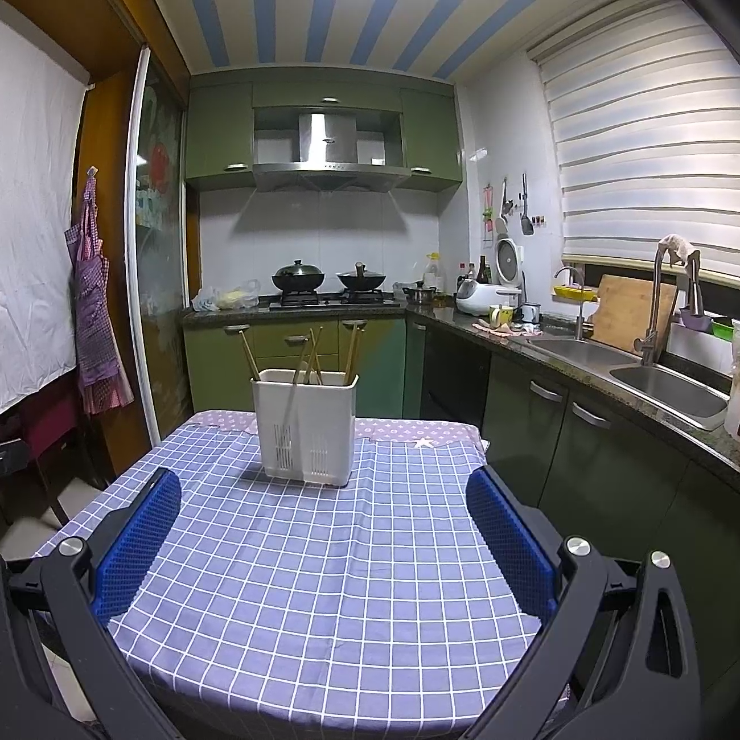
> If I poke the apron on its left side, will it slide toward the centre of the photo?
Yes
> Sorting the image centre and the apron by x ascending, which comes first, the centre or the object?
The object
